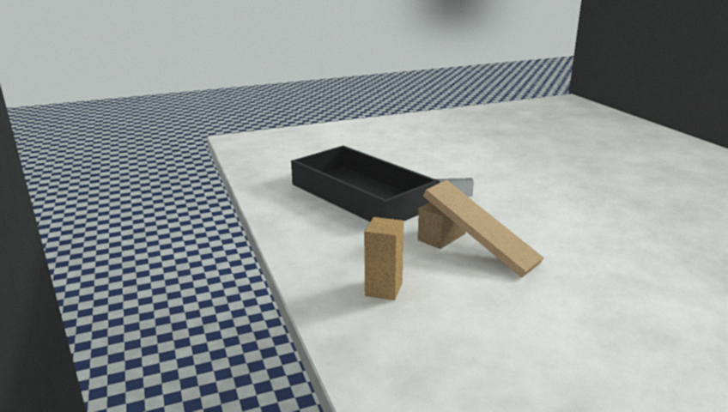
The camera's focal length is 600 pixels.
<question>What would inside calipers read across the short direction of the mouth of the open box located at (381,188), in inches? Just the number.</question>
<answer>3.8</answer>
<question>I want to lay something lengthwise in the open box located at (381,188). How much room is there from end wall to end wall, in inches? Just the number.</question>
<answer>8.0</answer>
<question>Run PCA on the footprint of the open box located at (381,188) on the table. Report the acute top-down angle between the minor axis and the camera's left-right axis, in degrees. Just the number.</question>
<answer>42</answer>
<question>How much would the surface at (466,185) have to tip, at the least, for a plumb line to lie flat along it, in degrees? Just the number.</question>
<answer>1</answer>
